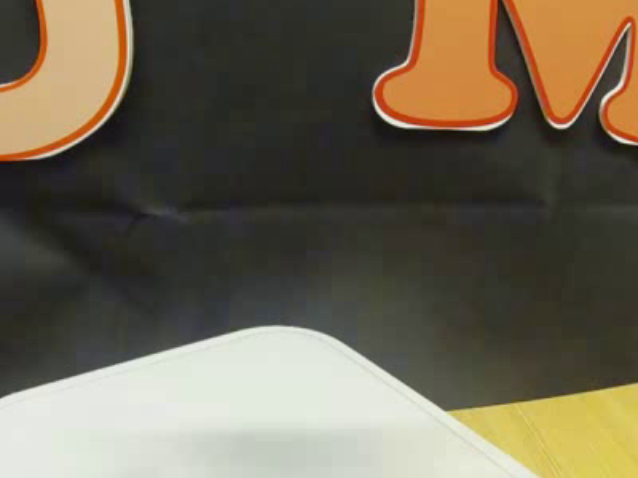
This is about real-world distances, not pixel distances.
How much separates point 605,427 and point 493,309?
0.907 ft

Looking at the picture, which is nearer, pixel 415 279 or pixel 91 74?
pixel 91 74

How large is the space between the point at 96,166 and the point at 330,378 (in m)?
0.271

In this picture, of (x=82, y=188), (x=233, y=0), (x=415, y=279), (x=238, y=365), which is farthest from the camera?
(x=415, y=279)

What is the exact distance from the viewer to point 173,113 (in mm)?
368

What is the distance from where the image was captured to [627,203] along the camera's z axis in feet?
1.465

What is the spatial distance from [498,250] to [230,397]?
0.315 m

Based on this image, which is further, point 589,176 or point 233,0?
point 589,176

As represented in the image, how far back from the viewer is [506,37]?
36.0 centimetres

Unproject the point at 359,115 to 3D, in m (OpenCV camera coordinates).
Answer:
(0.033, -0.108, 0.384)

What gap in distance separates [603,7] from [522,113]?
0.467 ft

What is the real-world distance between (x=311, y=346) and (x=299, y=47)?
0.798 feet

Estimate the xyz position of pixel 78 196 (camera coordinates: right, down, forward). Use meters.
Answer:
(-0.198, -0.044, 0.391)

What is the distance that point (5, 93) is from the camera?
13.27 inches

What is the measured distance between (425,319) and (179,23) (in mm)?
368

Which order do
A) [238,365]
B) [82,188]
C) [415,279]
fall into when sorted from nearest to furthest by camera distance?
[238,365] → [82,188] → [415,279]

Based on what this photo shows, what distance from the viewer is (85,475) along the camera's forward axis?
178 millimetres

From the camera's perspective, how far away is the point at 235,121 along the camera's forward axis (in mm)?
378

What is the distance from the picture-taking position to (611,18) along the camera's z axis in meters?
0.350

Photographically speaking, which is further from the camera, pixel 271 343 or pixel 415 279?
pixel 415 279

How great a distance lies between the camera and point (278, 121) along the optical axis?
1.250 ft

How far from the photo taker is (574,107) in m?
0.390

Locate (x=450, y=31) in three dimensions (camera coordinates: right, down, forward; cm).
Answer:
(10.3, -18.2, 35.4)
